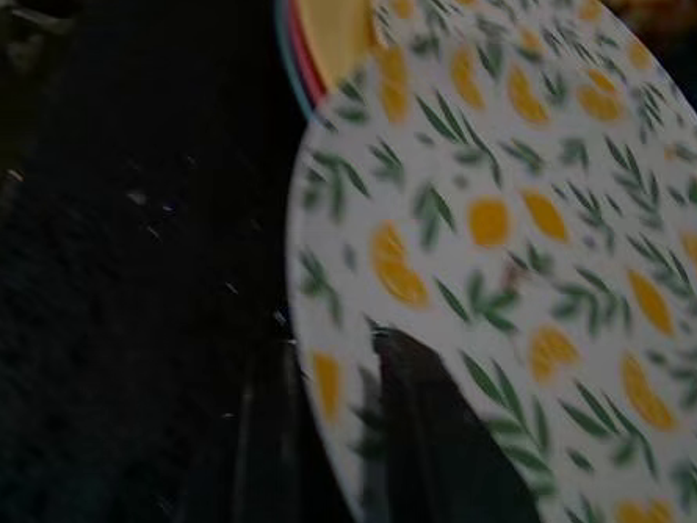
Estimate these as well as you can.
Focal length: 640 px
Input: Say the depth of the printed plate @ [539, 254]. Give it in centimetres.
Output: Maybe 17.6 centimetres.
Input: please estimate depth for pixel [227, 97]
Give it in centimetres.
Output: The depth is 18.1 centimetres.
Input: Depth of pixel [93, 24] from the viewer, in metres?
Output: Approximately 0.164 metres.
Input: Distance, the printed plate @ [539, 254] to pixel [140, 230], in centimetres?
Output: Roughly 10.5 centimetres in a straight line.
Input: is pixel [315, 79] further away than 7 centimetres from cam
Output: yes
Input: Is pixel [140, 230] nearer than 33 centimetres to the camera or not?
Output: yes
